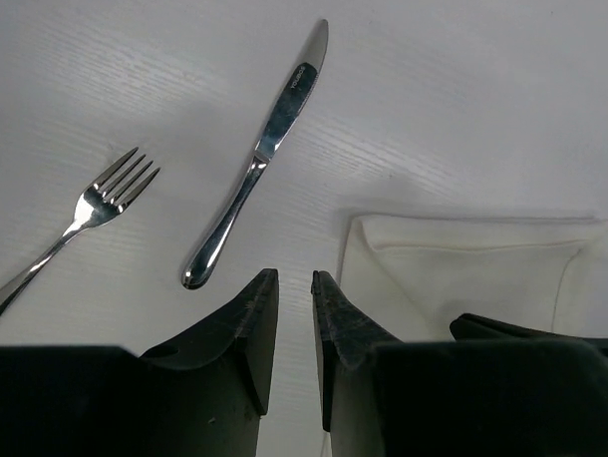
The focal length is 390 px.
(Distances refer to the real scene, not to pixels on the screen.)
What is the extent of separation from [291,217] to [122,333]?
0.14 m

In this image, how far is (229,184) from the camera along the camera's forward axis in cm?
25.0

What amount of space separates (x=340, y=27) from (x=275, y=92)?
2.27 inches

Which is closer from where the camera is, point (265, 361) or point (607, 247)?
point (265, 361)

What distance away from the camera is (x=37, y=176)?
0.22 m

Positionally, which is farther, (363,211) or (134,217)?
(363,211)

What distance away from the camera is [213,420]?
0.06m

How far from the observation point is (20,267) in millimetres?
229

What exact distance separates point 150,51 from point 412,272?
0.23 m

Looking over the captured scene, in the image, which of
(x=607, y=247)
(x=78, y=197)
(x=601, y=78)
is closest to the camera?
(x=78, y=197)

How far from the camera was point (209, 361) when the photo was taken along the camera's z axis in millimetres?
64

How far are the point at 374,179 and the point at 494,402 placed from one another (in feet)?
0.83

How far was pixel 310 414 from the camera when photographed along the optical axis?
313mm

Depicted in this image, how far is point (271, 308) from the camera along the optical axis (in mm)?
121

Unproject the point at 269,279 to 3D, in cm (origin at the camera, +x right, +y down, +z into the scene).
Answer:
(-1.1, 1.7, 13.0)

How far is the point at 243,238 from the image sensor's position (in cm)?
26.2

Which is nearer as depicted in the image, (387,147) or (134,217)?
(134,217)

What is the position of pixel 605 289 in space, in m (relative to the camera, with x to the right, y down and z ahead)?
(0.296, 0.060, 0.374)

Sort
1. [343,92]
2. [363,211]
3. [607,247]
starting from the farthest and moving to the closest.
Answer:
[607,247]
[363,211]
[343,92]

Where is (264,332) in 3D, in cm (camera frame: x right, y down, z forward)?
(-1.0, 2.8, 10.3)

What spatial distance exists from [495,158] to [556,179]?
6.8cm

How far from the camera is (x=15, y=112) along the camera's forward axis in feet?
0.69

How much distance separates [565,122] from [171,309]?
33.5 centimetres
